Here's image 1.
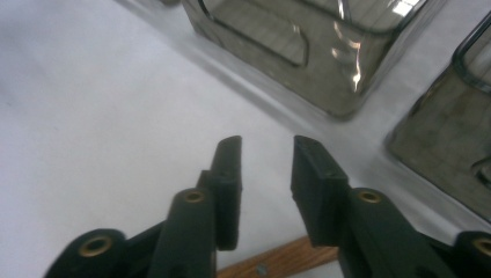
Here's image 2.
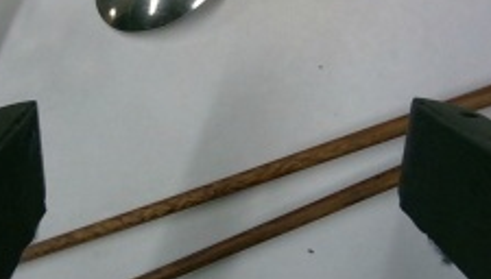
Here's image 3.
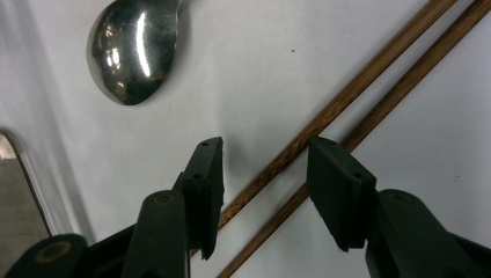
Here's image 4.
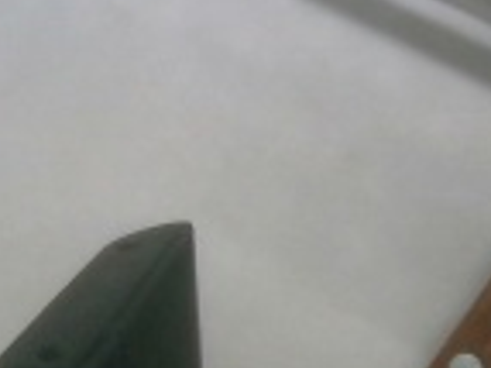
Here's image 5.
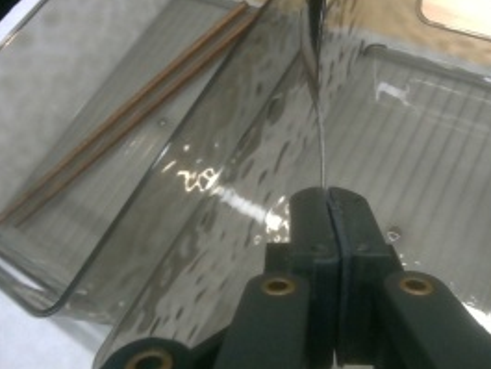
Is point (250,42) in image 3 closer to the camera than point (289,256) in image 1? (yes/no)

yes

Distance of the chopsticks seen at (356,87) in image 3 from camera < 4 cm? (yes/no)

no

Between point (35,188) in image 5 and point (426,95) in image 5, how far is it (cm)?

about 28 cm

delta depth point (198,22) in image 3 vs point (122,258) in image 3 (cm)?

about 4 cm

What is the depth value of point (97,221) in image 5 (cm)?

about 29 cm

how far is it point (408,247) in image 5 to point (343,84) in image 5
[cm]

about 12 cm

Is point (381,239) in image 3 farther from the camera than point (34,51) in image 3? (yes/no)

no

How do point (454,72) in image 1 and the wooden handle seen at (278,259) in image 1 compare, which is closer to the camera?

point (454,72) in image 1

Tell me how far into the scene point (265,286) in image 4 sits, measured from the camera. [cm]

about 15 cm

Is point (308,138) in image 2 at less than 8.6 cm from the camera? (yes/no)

no

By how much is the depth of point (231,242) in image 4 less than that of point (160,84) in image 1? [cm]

5 cm

